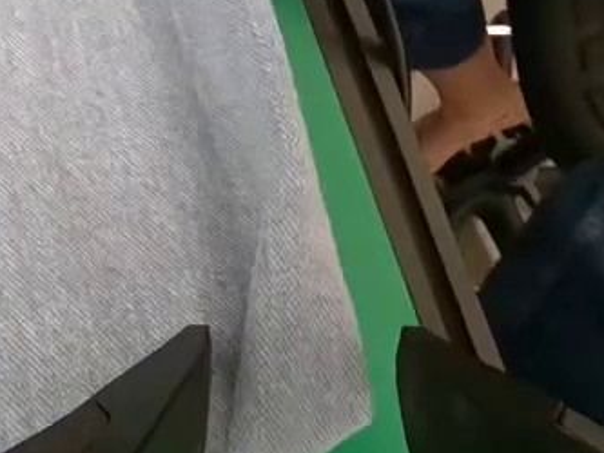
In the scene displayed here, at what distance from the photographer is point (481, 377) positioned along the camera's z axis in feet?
0.275

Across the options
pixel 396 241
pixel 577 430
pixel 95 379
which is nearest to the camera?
pixel 577 430

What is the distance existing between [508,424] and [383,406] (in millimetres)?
98

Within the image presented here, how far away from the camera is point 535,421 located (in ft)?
0.233

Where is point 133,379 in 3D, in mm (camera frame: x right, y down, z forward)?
(-23, 21, 77)

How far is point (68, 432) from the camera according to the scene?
0.204 ft

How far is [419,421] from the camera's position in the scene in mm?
93

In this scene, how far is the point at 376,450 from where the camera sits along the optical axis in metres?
0.161

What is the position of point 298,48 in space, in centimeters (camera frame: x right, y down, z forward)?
(-0.2, -5.6, 18.7)

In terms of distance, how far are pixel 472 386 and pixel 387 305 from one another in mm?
92

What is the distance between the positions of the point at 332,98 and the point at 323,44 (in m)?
0.019

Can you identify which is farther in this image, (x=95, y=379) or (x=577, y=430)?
(x=95, y=379)

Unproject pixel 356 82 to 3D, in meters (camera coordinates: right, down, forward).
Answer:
(0.016, -0.045, 0.189)

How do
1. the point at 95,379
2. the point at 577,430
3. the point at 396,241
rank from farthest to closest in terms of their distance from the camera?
the point at 396,241 → the point at 95,379 → the point at 577,430

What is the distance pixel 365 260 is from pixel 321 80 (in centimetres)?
5.8

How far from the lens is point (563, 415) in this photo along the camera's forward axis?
0.073 meters

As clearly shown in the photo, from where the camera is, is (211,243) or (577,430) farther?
(211,243)

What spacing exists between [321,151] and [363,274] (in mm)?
39

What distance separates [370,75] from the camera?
0.621 feet

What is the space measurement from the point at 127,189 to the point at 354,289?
0.231 feet

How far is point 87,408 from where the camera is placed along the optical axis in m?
0.068

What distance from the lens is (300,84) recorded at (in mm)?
184
